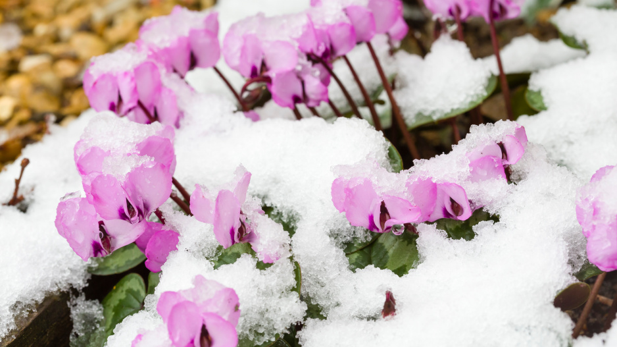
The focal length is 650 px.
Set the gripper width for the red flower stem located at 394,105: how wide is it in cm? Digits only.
0.2

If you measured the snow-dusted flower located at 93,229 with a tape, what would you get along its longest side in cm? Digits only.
1.9

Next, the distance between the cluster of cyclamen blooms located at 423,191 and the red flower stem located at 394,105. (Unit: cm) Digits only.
5.2

